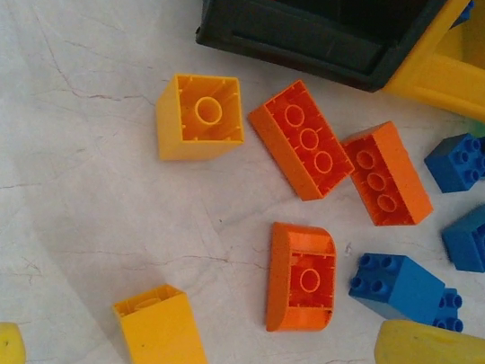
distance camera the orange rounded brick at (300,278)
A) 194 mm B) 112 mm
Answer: A) 194 mm
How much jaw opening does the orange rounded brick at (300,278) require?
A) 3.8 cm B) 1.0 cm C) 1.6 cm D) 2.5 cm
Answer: A) 3.8 cm
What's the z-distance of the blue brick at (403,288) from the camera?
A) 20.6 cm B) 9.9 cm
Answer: A) 20.6 cm
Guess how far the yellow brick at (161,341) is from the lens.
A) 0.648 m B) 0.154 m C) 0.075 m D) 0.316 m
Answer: B) 0.154 m
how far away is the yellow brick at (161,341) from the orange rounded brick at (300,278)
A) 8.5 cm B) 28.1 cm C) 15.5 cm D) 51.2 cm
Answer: A) 8.5 cm
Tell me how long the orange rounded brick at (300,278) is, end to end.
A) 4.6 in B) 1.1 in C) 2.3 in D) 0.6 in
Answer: C) 2.3 in
